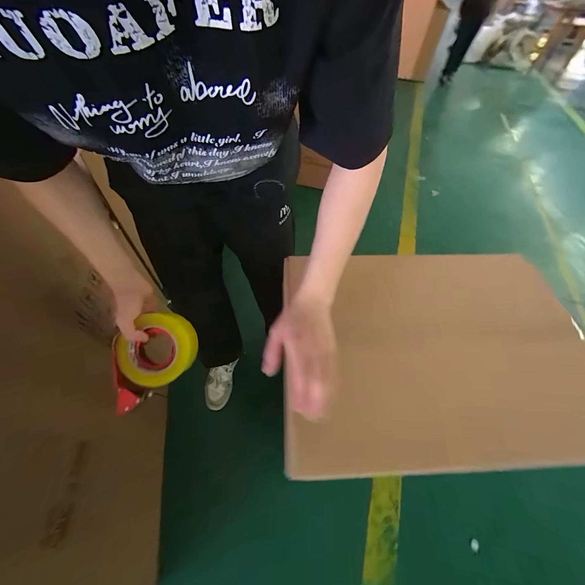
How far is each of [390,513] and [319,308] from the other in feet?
2.967

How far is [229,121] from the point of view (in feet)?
0.921

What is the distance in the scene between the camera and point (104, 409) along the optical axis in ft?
2.321

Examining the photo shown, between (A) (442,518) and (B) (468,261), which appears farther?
(A) (442,518)

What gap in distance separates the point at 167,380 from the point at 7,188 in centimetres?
84.6

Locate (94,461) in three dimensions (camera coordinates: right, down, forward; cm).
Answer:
(-51.4, 43.9, 65.4)

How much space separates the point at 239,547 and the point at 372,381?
40.39 inches

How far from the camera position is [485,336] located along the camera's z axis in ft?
1.696

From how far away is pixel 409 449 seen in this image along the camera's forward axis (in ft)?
1.861

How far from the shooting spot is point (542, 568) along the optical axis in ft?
3.070

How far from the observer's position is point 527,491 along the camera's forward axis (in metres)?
1.084

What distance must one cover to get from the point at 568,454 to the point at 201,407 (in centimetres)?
115.6

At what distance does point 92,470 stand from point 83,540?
14.6cm

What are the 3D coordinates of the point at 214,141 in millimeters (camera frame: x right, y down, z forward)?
(-94, -183, 305)

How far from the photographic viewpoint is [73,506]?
58.5 cm

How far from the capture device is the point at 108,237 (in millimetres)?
423

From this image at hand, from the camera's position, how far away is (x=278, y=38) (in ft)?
0.726

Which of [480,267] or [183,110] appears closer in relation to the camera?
[183,110]

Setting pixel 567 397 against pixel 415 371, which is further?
pixel 415 371

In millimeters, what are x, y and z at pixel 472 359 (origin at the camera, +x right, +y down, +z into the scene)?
(380, 142, 533)

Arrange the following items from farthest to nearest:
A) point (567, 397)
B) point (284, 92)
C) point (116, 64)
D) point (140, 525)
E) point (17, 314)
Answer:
point (140, 525) > point (17, 314) > point (567, 397) > point (284, 92) > point (116, 64)

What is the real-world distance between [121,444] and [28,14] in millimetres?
928

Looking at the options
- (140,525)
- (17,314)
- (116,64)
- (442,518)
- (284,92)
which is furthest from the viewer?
(442,518)
